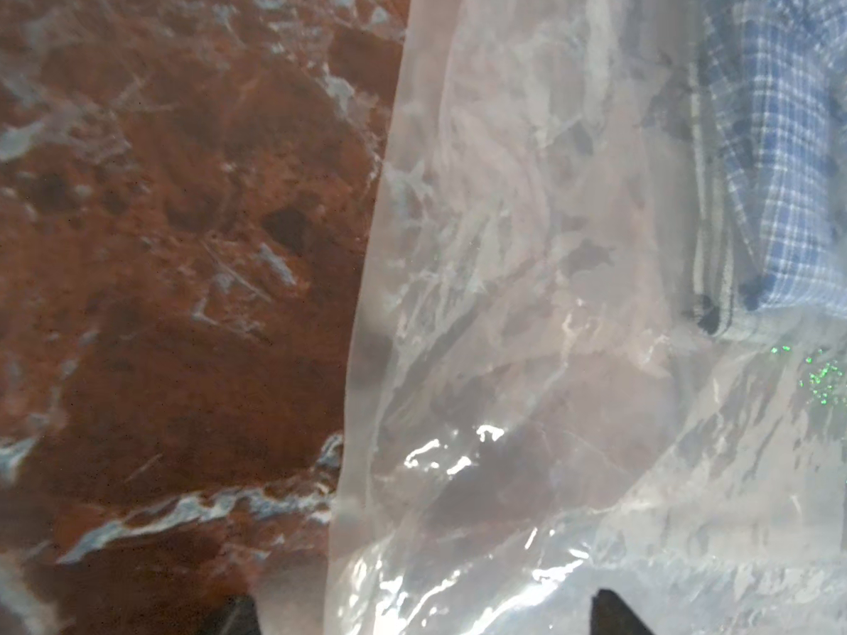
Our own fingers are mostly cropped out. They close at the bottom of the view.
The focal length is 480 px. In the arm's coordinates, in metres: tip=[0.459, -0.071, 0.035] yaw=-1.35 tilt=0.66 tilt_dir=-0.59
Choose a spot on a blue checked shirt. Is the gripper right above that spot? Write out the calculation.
Blue checked shirt: at (823, 84)
Where the gripper would land: (387, 572)
Error right in the image ~ 0.118 m
Error up in the image ~ 0.117 m
Image right, in the arm's axes = (cos(yaw), sin(yaw)) = (cos(-1.35), sin(-1.35)) = (0.219, -0.976)
Image up, in the arm's axes = (-sin(yaw), cos(yaw)) = (0.976, 0.219)
Move = error right * image right + error up * image up = 0.118 * (0.219, -0.976) + 0.117 * (0.976, 0.219) = (0.140, -0.090) m
Goal = tip + move = (0.459, -0.071) + (0.140, -0.090) = (0.599, -0.161) m
Length of the move = sqrt(0.140**2 + (-0.090)**2) = 0.166 m
Lined up (within 0.02 m)? 0.166 >= 0.02, so no
